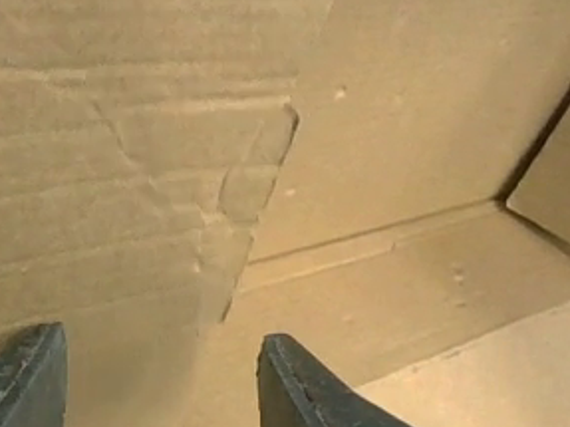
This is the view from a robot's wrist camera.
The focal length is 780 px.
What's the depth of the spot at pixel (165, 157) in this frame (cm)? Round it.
Approximately 13 centimeters.
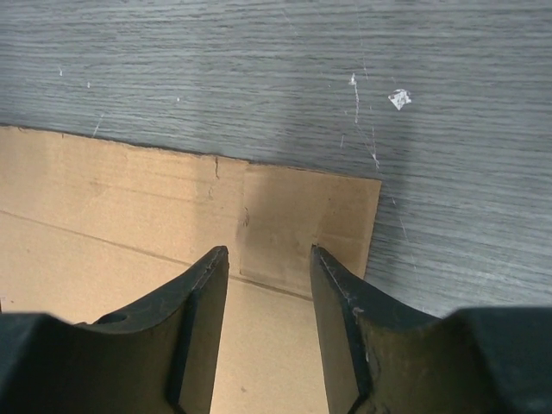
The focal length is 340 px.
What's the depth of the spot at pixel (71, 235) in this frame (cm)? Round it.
Approximately 21 centimeters.
